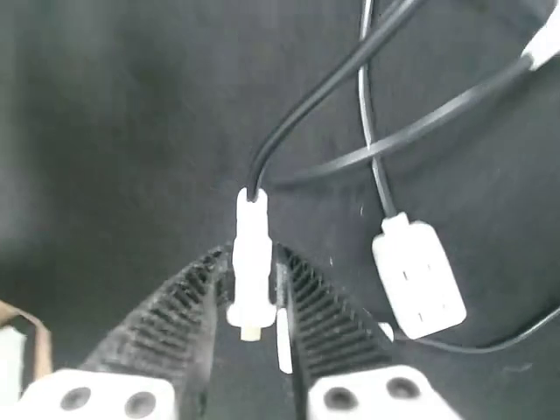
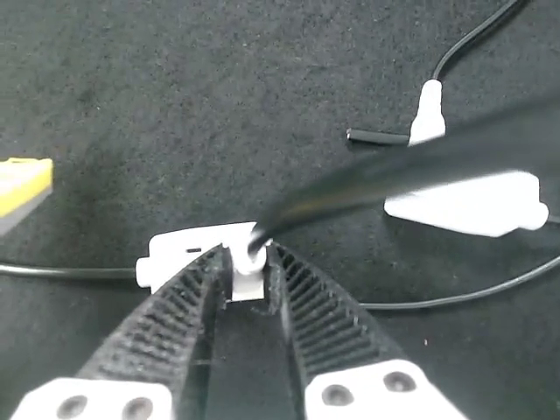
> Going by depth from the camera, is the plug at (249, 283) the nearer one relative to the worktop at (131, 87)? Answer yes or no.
yes
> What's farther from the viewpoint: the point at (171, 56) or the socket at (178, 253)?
point at (171, 56)
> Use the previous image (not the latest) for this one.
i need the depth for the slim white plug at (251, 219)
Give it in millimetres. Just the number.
130
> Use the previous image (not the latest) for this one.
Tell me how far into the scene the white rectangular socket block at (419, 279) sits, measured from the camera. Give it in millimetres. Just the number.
184
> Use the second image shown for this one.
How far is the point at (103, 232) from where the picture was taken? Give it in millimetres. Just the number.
178
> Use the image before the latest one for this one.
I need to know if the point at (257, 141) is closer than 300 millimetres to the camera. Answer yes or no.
yes
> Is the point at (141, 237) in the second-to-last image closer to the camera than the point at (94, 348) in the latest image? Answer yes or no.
no
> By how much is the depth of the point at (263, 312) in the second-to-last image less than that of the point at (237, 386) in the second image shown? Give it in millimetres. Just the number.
38
